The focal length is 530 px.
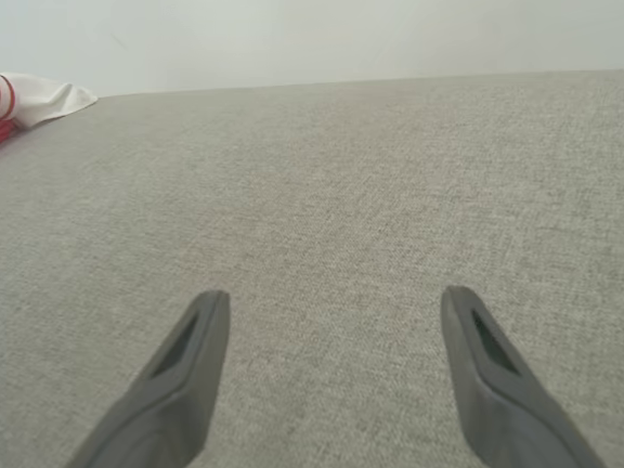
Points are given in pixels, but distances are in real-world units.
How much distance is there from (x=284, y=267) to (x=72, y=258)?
0.10 metres

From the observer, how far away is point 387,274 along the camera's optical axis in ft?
0.52

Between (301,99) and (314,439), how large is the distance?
254mm

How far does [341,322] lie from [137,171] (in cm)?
18.4

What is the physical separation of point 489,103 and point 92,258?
0.19 m

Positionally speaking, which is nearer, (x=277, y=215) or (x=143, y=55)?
(x=277, y=215)

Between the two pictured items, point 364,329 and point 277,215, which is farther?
point 277,215

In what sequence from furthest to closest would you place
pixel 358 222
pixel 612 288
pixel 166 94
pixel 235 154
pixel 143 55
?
pixel 143 55, pixel 166 94, pixel 235 154, pixel 358 222, pixel 612 288

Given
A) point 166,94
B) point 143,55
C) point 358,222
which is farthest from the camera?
point 143,55

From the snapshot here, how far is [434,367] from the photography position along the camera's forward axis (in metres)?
0.12

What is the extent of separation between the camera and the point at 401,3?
19.36 inches

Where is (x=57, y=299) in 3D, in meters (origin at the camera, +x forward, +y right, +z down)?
(0.201, -0.093, 0.024)

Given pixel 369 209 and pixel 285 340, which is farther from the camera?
pixel 369 209

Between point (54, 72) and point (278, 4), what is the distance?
1.365 ft

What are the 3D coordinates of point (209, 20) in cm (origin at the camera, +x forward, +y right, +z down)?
(61.4, -11.0, -23.3)

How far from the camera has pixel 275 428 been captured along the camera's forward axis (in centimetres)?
12.5

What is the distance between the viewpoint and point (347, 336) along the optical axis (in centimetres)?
14.2

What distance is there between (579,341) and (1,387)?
0.17m

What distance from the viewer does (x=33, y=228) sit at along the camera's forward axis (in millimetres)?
264

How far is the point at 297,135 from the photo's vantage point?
275 millimetres

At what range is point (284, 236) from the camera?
191 mm

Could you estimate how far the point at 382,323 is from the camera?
0.467 feet

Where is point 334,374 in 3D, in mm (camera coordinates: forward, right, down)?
(132, 6, 36)
